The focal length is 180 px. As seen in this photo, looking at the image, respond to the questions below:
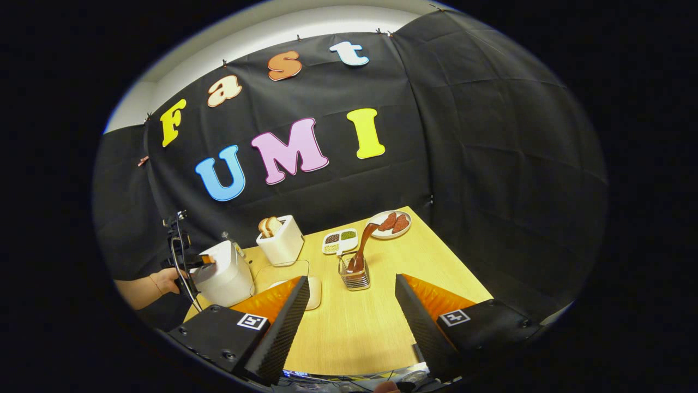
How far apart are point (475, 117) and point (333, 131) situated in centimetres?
71.5

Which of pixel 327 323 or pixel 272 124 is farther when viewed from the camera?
pixel 272 124

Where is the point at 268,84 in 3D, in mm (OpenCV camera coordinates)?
(-440, -718, 671)

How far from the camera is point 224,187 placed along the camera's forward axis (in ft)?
2.697

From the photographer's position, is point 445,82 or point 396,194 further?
point 396,194

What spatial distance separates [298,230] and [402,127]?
0.827m

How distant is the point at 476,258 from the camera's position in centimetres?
79.9

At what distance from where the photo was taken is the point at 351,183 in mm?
935

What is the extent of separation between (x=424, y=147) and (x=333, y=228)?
0.743m

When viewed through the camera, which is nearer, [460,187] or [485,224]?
[485,224]

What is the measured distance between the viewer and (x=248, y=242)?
95.9 cm

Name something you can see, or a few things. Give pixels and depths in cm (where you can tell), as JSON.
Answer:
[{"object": "holder", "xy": [354, 278], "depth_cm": 44.7}, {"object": "spoon", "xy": [365, 240], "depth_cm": 48.0}, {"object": "bare counter", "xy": [349, 333]}, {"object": "toaster", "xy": [280, 240], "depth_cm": 63.4}, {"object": "plate", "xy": [389, 233], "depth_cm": 68.8}]

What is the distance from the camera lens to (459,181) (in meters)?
0.813

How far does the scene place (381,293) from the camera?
423mm

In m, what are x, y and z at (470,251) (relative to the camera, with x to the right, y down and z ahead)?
(0.747, 0.356, 0.844)

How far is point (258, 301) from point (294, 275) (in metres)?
0.580

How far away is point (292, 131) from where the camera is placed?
79.0 centimetres

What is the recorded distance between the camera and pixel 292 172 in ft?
2.839
